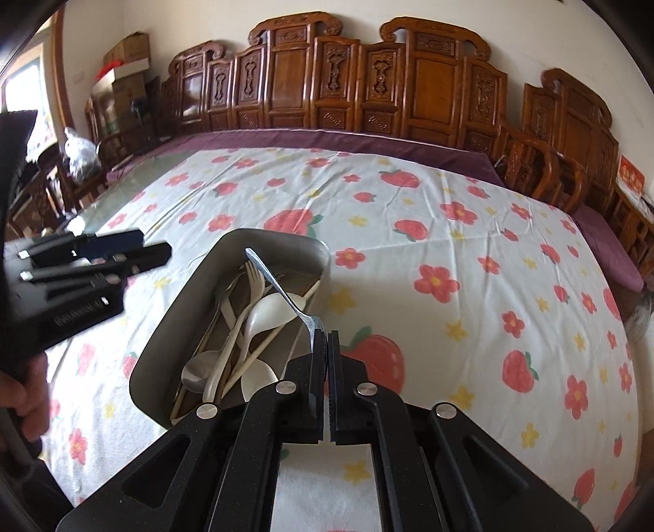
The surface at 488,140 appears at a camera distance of 0.84 m.
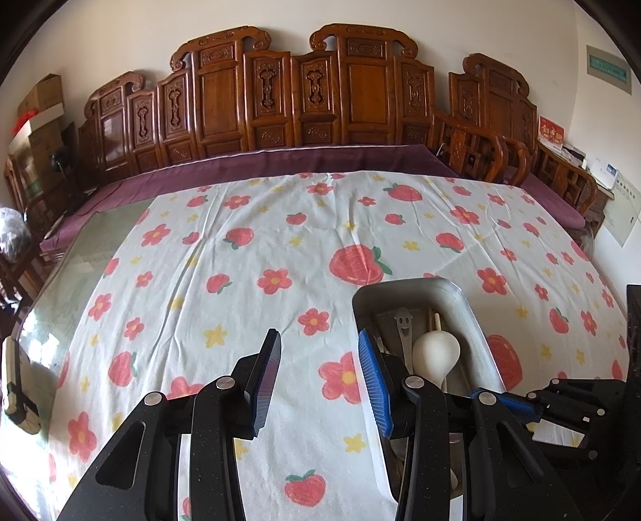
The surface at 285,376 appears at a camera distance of 0.22 m.
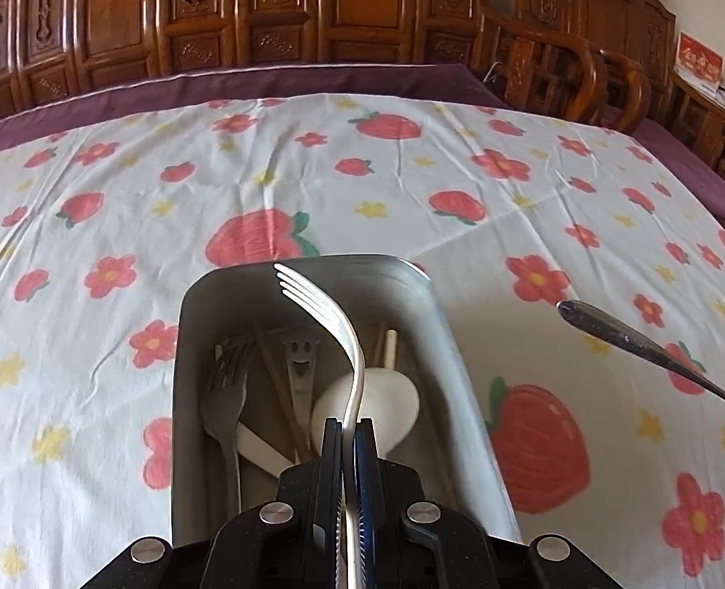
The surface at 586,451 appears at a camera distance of 0.20 m.
